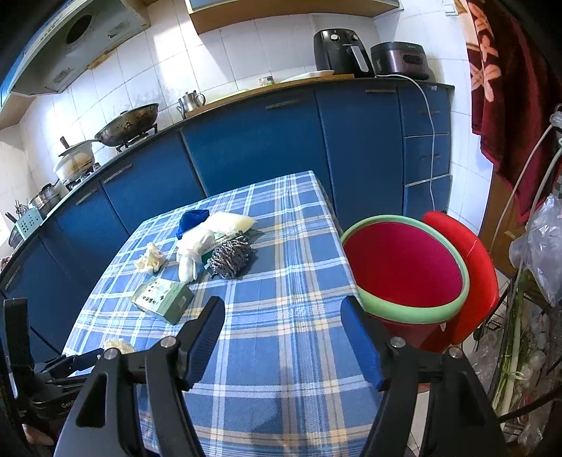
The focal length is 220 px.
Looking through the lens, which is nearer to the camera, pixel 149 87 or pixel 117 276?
pixel 117 276

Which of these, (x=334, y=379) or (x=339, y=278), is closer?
(x=334, y=379)

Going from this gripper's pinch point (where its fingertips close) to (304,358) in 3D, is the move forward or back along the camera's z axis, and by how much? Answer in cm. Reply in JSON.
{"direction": "forward", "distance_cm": 5.1}

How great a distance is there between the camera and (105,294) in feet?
1.100

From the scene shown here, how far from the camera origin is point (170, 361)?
2.56 inches

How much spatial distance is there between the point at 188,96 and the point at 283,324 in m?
1.092

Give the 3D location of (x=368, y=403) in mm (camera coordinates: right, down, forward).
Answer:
(72, 131, 130)

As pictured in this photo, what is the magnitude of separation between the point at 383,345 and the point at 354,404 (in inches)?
4.39

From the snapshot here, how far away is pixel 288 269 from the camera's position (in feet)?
0.909

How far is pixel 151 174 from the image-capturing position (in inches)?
24.83

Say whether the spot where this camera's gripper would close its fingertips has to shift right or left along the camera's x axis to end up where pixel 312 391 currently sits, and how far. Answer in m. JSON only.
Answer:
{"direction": "right", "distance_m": 0.026}

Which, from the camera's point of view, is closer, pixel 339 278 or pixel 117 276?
pixel 339 278

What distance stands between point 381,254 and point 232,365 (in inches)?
14.66

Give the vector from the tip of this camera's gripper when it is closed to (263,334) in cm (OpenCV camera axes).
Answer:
(-2.0, 5.8, 8.2)

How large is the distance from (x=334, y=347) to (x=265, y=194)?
1.217ft

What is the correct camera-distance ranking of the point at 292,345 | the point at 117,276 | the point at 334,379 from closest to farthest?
the point at 334,379 < the point at 292,345 < the point at 117,276

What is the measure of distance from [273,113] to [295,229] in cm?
49.4

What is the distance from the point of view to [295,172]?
0.752m

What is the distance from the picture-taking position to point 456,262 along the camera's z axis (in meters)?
0.289

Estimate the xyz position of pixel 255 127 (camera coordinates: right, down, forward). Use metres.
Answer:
(-0.087, -0.382, 0.633)

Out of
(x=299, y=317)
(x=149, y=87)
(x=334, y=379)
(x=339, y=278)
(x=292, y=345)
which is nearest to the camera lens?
(x=334, y=379)

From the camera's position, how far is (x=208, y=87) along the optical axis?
0.879 metres

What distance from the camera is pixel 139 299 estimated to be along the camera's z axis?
0.847 ft

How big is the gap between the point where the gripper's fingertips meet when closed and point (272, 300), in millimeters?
120

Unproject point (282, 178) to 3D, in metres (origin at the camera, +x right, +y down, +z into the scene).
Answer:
(0.002, -0.164, 0.527)

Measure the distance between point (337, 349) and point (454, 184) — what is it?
1261mm

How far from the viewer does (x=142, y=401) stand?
156 mm
